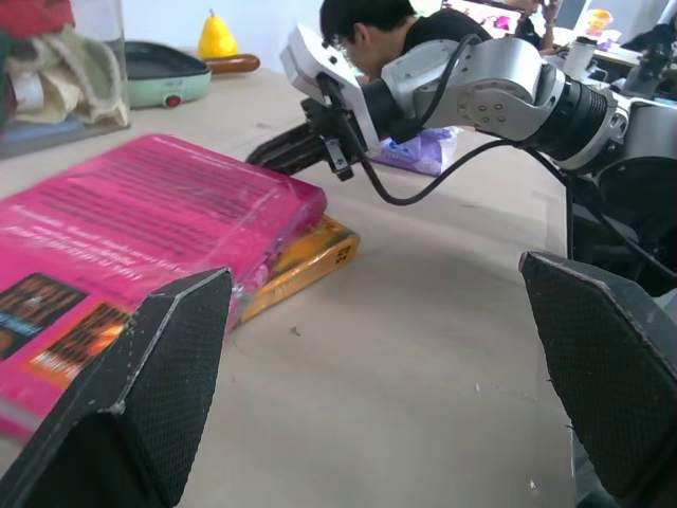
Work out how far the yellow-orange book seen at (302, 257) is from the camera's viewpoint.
29.8 cm

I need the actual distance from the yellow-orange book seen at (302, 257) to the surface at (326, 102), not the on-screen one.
10.8 cm

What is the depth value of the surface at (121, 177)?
27.8 cm

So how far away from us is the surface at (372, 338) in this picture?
27.0 cm

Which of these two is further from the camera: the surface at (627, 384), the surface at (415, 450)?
the surface at (415, 450)

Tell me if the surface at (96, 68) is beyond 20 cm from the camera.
yes

